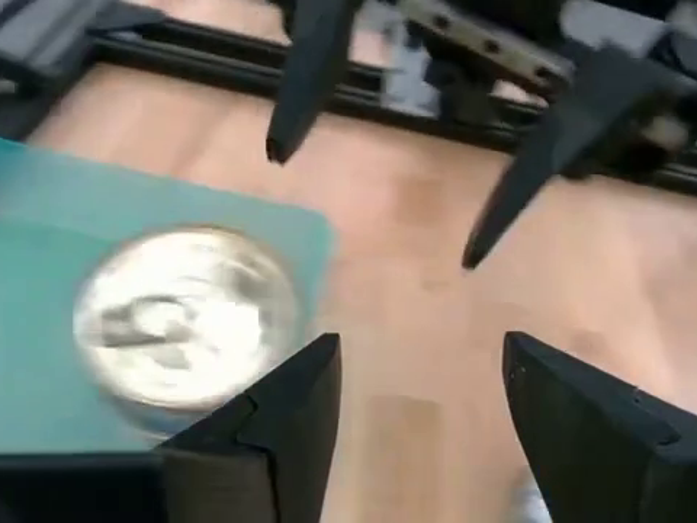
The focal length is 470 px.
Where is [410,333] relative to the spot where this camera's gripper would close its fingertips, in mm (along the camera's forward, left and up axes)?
(224, -27, -31)

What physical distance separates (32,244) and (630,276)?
1.533ft

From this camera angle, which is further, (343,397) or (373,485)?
(343,397)

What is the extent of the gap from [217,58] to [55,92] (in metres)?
0.142

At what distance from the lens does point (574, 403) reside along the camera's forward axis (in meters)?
0.071

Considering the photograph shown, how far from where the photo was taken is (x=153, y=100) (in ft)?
1.439

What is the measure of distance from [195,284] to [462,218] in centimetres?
27.2

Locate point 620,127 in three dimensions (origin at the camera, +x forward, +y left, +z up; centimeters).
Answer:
(14.8, -8.9, 4.4)

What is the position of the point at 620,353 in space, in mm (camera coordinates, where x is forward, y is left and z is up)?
(346, -209, -71)

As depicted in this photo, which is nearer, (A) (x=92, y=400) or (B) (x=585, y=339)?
(A) (x=92, y=400)

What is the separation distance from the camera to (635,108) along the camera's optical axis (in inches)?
5.53

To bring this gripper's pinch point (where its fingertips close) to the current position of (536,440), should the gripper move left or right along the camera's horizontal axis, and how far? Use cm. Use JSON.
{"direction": "right", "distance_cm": 1.8}

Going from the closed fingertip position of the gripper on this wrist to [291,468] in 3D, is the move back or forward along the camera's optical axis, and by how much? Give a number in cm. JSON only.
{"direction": "back", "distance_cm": 4.1}

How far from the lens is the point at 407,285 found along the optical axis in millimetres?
358

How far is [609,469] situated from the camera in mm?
63

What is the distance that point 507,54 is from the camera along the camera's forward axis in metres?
0.166

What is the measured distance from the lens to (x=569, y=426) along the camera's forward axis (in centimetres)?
7.3

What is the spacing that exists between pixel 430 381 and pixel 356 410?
0.055 metres

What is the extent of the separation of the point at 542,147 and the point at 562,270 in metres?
0.279

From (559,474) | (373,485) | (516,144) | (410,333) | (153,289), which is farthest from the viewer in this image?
(516,144)

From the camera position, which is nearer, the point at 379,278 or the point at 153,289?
the point at 153,289

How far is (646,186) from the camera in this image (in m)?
0.474

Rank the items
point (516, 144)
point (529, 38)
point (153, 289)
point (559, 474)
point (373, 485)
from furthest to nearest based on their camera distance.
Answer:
point (516, 144) → point (373, 485) → point (153, 289) → point (529, 38) → point (559, 474)

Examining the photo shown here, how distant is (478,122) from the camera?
1.531 feet

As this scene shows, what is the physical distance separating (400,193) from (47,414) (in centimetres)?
29.6

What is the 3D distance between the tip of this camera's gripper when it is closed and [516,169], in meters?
0.068

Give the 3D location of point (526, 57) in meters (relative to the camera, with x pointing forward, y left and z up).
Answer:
(0.163, -0.063, 0.073)
